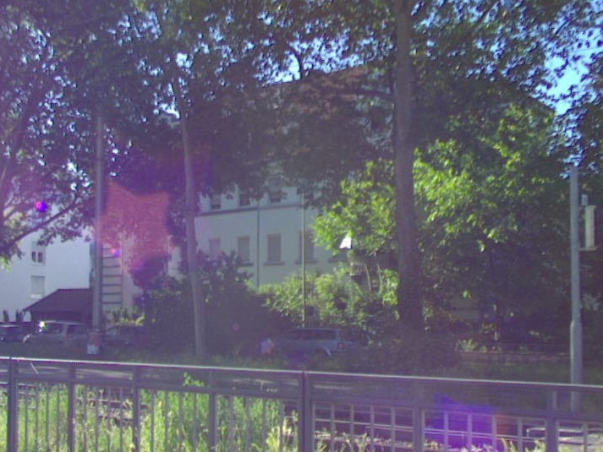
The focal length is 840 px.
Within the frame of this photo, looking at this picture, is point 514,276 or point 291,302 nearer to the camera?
point 514,276

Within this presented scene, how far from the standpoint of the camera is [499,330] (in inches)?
1590

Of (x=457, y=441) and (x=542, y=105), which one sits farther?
(x=542, y=105)

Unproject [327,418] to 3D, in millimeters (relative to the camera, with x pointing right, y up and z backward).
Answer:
(415, -3025, -13569)

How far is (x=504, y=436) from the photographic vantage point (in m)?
12.0

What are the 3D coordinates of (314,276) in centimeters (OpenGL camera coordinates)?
(64, -281, -4826)

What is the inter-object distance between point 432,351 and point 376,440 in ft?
36.5

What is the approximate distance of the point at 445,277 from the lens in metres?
39.6

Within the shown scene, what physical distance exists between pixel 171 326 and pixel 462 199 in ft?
52.5

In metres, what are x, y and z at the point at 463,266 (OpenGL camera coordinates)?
(7.52, -1.91, -41.11)

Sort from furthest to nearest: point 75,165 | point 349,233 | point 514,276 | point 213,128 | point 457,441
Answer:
point 349,233 → point 514,276 → point 75,165 → point 213,128 → point 457,441

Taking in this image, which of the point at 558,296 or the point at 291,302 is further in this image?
the point at 291,302

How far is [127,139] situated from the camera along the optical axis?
34638 mm

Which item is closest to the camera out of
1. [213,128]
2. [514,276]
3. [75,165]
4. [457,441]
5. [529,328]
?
[457,441]

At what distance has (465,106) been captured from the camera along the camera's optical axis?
23478mm

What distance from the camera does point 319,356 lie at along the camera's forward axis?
85.8ft

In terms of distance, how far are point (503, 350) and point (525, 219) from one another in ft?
18.1

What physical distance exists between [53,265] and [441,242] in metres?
42.6

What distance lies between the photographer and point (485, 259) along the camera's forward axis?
37.5 meters

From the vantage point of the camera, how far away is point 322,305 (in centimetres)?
4428

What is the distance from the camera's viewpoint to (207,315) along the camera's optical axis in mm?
29460

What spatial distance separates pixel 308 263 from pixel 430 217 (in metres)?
7.66

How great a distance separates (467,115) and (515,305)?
17.3m
